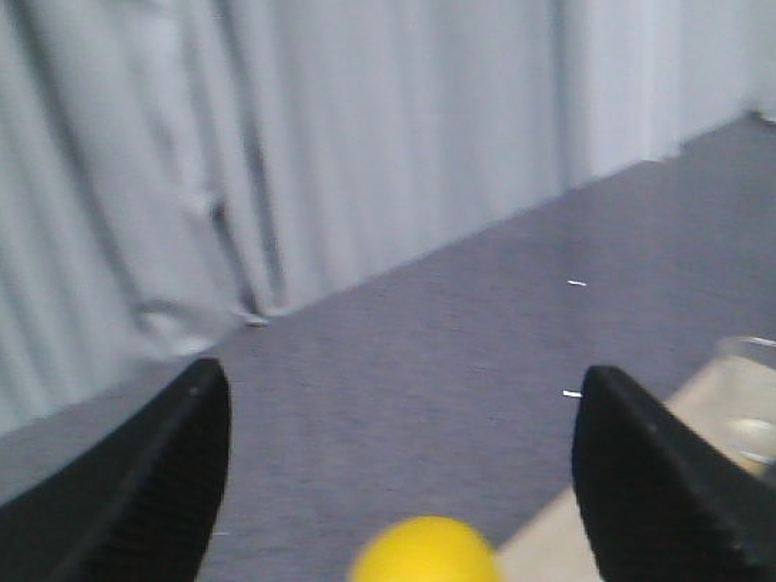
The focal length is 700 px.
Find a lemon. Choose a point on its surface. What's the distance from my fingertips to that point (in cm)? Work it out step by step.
Where the fingertips would meet: at (405, 410), depth ≈ 11.6 cm
Lemon: at (424, 552), depth ≈ 30.8 cm
Forward = object depth − fingertip depth = 30.8 − 11.6 = 19.2 cm
Right of the fingertips ≈ 0.8 cm
Down from the fingertips ≈ 11.6 cm
Straight-line distance = √(forward² + right² + down²) = √(19.2² + 0.8² + 11.6²) = 22.4 cm
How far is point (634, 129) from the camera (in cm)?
103.1
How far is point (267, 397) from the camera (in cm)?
55.8
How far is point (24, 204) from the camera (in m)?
0.497
